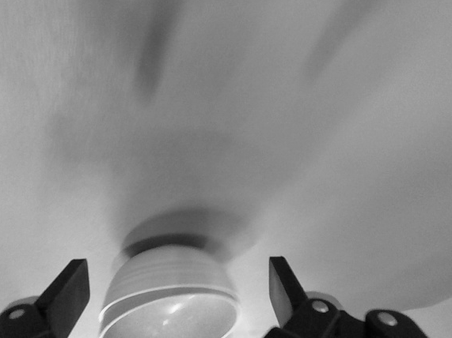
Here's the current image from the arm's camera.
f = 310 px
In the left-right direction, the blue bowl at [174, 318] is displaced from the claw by 0.6 in to the left.
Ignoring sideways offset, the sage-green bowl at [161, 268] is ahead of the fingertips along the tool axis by 3.7 in.
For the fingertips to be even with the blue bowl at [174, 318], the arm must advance 5.8 in.
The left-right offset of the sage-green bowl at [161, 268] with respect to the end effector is 0.9 in to the left.
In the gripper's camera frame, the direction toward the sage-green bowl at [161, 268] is down.
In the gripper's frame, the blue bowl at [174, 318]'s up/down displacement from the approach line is 5.5 in down.
